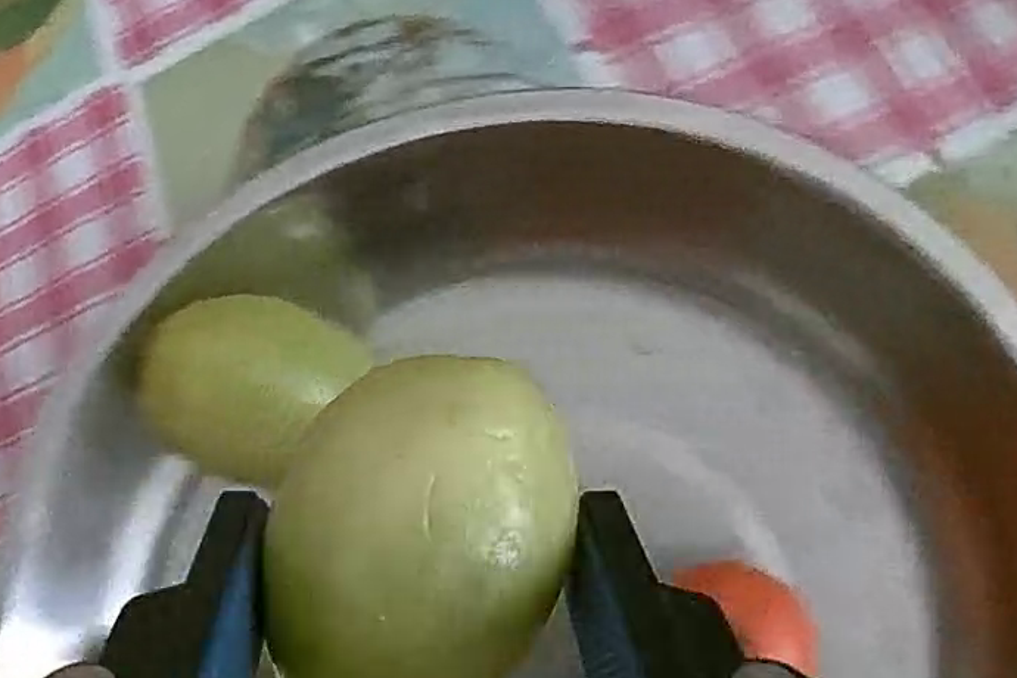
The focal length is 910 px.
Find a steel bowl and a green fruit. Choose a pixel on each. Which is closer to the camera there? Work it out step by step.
Steel bowl: pixel (802, 386), depth ≈ 17.8 cm
Green fruit: pixel (426, 506), depth ≈ 10.1 cm
Compare the depths: 10.1 < 17.8
Answer: green fruit
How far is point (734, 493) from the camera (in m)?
0.179
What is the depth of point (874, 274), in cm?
16.2
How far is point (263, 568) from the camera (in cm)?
11.1
